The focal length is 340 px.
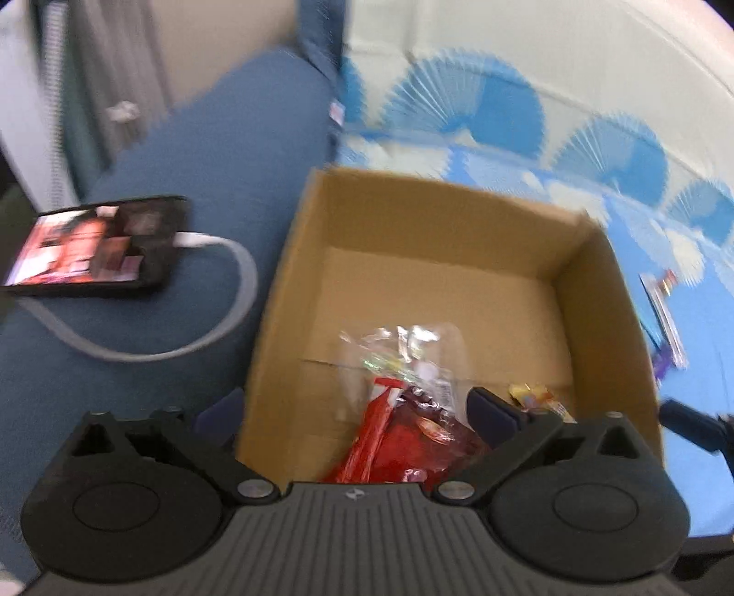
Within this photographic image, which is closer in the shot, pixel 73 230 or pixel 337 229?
pixel 73 230

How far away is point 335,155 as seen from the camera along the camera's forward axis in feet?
1.587

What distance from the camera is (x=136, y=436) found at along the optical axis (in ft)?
0.256

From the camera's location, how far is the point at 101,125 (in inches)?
17.32

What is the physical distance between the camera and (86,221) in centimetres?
18.0

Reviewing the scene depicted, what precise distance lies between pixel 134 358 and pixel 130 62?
71.5 cm

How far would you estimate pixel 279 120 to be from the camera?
31.8 centimetres

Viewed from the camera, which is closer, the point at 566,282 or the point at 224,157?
the point at 224,157

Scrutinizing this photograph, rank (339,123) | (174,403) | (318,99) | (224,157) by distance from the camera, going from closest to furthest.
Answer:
(174,403) → (224,157) → (318,99) → (339,123)

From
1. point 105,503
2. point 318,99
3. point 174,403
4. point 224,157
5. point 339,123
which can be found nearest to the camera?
point 105,503

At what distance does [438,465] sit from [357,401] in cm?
8.4

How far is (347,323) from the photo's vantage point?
30.9cm

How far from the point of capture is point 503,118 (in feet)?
1.426

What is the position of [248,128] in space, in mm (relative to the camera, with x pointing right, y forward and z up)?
(-108, 292, 175)

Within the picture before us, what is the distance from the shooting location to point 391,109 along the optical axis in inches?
17.75

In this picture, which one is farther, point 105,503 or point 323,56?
point 323,56

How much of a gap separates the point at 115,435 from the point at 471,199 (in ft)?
0.981

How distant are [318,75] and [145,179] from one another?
0.302 metres

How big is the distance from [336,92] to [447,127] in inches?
7.02

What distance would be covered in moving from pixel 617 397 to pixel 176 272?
0.343 metres

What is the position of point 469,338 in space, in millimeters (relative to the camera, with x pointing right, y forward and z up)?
(105, 310, -30)

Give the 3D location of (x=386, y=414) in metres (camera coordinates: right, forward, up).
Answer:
(0.020, 0.236, -0.078)

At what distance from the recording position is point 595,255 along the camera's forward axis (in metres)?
0.272
